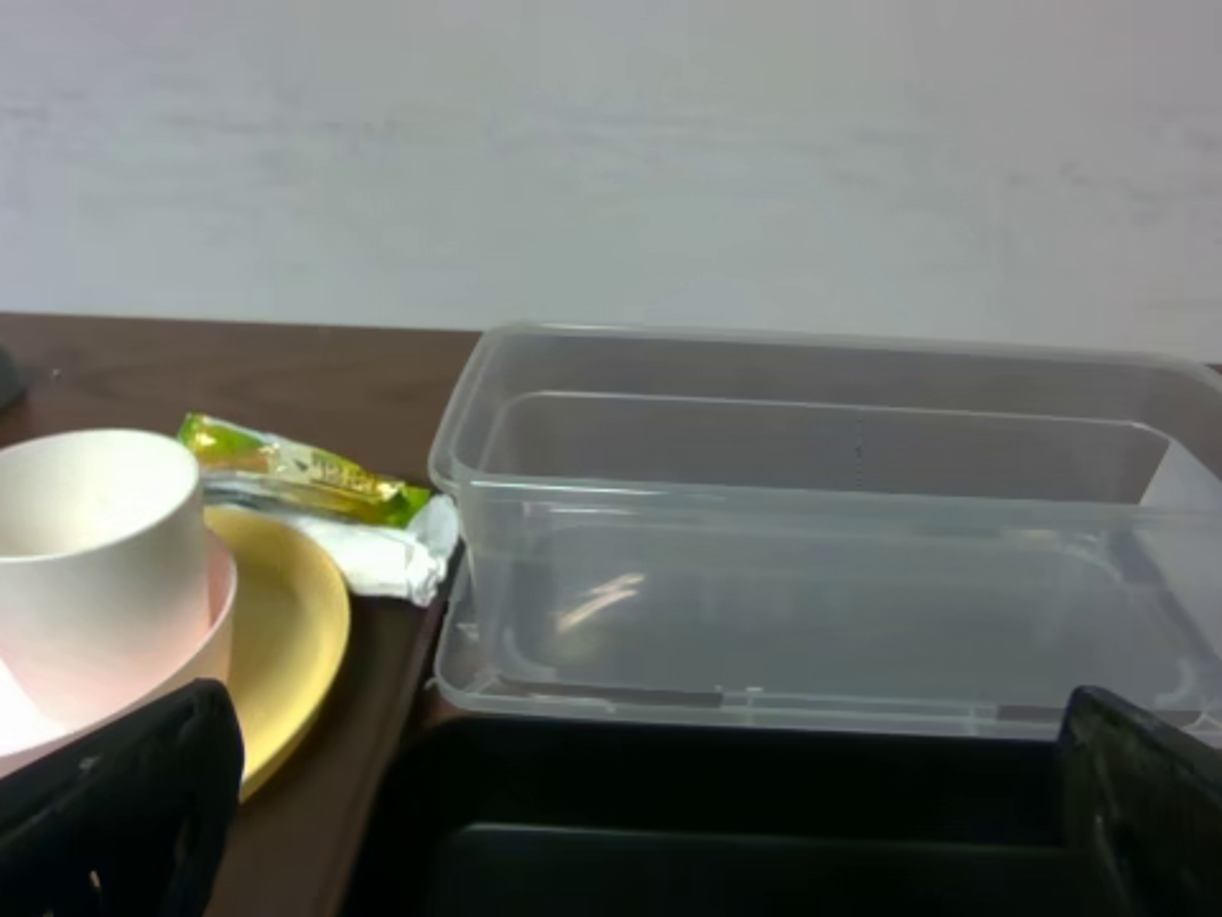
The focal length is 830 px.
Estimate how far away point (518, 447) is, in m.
0.368
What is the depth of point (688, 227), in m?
0.574
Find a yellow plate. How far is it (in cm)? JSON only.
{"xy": [291, 638], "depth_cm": 31.2}
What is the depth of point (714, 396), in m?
0.372
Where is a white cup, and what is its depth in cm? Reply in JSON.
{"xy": [70, 584], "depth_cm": 23.6}
